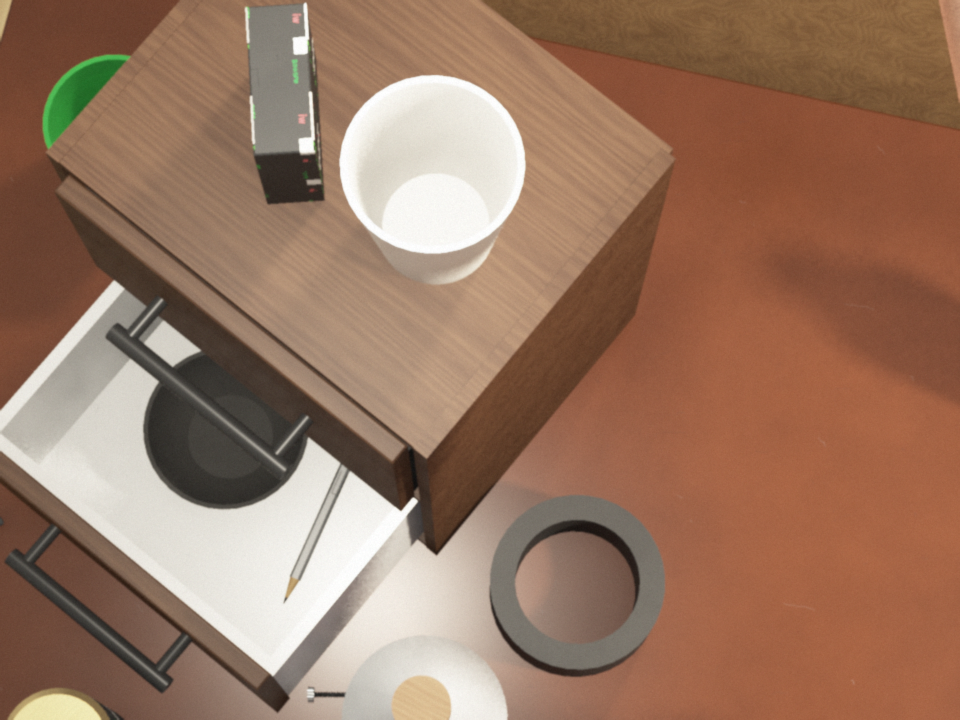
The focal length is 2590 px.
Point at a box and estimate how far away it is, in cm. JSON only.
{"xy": [285, 103], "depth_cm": 124.0}
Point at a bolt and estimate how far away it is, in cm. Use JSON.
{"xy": [323, 694], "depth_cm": 160.0}
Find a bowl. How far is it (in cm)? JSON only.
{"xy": [206, 451], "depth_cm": 162.3}
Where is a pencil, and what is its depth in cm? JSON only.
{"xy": [317, 529], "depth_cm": 160.9}
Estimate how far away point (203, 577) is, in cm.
161.0
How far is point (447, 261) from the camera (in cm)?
123.1
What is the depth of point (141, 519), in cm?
161.7
